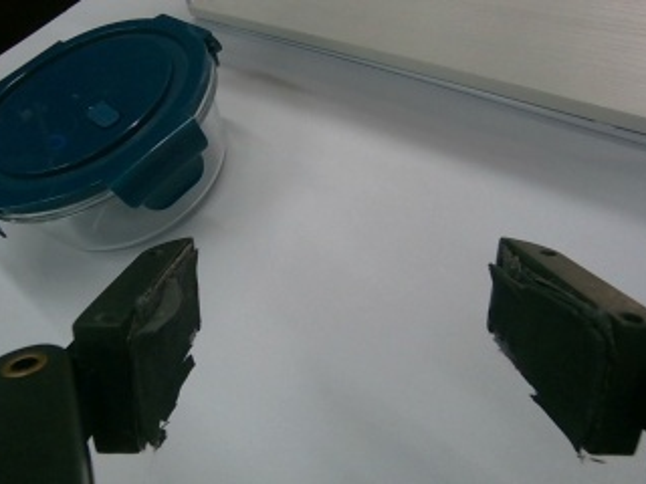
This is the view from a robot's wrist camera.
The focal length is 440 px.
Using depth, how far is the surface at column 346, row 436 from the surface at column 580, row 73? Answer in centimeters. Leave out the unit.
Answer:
22
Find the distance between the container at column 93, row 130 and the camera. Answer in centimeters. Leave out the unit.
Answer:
21
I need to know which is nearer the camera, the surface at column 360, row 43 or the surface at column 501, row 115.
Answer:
surface at column 501, row 115
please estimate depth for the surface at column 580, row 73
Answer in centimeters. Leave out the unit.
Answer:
24
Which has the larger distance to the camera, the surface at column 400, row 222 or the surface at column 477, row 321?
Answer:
surface at column 400, row 222
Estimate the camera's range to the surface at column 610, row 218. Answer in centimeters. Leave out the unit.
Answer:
21
